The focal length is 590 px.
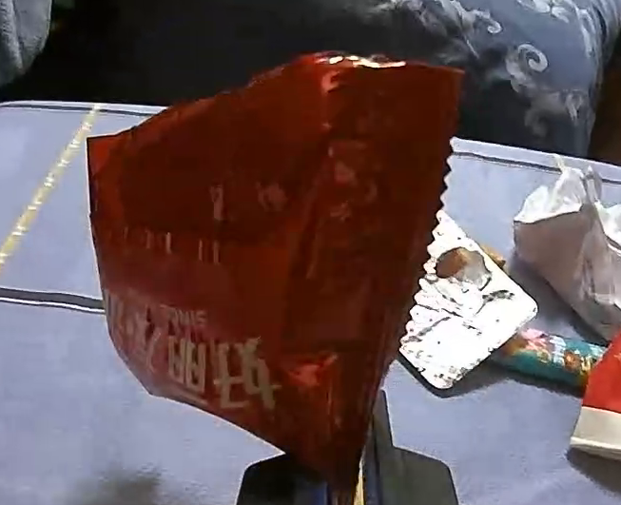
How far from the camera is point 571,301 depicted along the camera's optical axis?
0.261 m

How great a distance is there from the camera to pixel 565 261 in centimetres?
26.4

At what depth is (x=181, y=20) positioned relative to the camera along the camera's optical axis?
2.040ft

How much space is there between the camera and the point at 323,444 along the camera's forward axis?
84mm

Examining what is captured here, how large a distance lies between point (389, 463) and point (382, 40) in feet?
1.681

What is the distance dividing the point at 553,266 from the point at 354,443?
217 millimetres

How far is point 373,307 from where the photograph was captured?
7.6 centimetres

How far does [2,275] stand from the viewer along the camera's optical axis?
229 millimetres

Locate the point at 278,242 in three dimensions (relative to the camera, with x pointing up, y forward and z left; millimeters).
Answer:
(1, 76, 4)

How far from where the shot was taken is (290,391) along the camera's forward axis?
0.272ft

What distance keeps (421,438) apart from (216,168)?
15.4cm

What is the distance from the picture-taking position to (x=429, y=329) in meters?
0.228

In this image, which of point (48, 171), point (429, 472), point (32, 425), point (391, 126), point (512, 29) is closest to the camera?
point (391, 126)

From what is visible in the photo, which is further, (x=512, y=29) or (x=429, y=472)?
(x=512, y=29)

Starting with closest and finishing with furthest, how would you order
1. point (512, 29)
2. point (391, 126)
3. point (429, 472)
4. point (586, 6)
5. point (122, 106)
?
point (391, 126) → point (429, 472) → point (122, 106) → point (512, 29) → point (586, 6)

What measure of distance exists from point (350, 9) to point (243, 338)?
0.522m

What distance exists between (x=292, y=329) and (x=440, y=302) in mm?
165

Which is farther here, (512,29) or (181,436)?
(512,29)

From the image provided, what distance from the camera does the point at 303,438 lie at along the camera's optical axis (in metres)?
0.086

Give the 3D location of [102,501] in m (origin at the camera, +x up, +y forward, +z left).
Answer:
(-0.078, 0.163, 0.066)

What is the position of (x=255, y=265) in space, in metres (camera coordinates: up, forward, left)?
(-0.002, 0.079, 0.008)

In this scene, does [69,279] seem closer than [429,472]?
No
